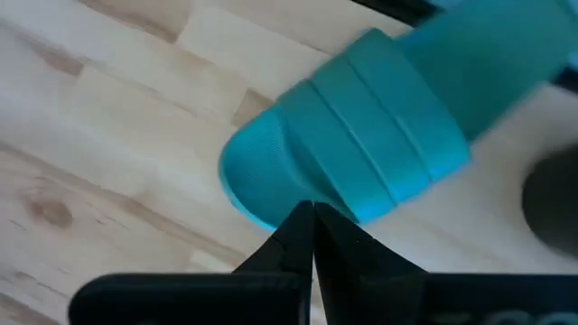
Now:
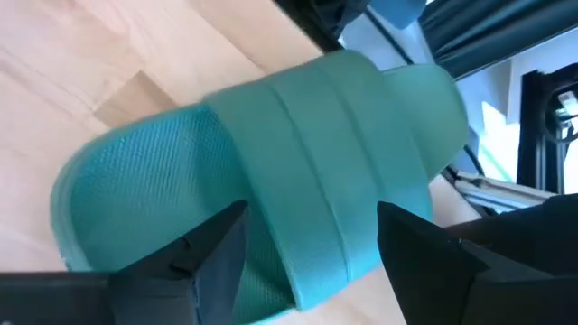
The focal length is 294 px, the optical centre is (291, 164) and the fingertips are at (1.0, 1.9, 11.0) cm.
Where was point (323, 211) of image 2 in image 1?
[358, 155]
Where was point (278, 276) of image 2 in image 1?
[340, 200]
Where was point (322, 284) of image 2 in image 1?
[372, 208]
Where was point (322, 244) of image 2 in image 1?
[362, 179]
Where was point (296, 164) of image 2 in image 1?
[335, 129]
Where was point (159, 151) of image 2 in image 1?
[265, 137]
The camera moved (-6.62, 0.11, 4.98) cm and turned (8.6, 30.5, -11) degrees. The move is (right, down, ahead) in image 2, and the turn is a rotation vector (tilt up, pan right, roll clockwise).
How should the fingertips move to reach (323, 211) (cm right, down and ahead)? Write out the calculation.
Match in image 1: (358, 155)
Lens distortion: small
Without the rotation = (358, 155) rotated by (-8.6, -30.5, 11) degrees = (194, 198)
Shift in x = 194 - 323 = -129 px
Pixels from centre = 194 - 291 = -97 px
Depth = (focal length * move right - pixels from centre * move ahead) / shift = (294 * (-6.62) - (-97) * 4.98) / (-129) = (-1946.28 - (-483.06)) / (-129) = -1463.22 / (-129) = 11.3 cm
Right of the camera = (x - centre x) * depth / focal length = (323 - 291) * 11.3 / 294 = 1.2 cm
Down from the camera = (y - centre y) * depth / focal length = (211 - 164) * 11.3 / 294 = 1.8 cm
From the fingertips = (right, down, depth) - fingertips = (1.2, 1.8, 11.3) - (1.0, 1.9, 11.0) = (0.2, -0.1, 0.3) cm
Would closing now pinch that exact spot? yes
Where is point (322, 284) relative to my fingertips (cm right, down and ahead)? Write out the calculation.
Match in image 1: (372, 208)
Lens distortion: small
Without the rotation = (372, 208) rotated by (-8.6, -30.5, 11) degrees = (197, 256)
Shift in x = 197 - 322 = -125 px
Pixels from centre = 197 - 291 = -94 px
Depth = (focal length * move right - pixels from centre * move ahead) / shift = (294 * (-6.62) - (-94) * 4.98) / (-125) = (-1946.28 - (-468.12)) / (-125) = -1478.16 / (-125) = 11.8 cm
Right of the camera = (x - centre x) * depth / focal length = (322 - 291) * 11.8 / 294 = 1.2 cm
Down from the camera = (y - centre y) * depth / focal length = (284 - 164) * 11.8 / 294 = 4.8 cm
From the fingertips = (right, down, depth) - fingertips = (1.2, 4.8, 11.8) - (1.0, 1.9, 11.0) = (0.2, 2.9, 0.8) cm
Would closing now pinch that exact spot? no
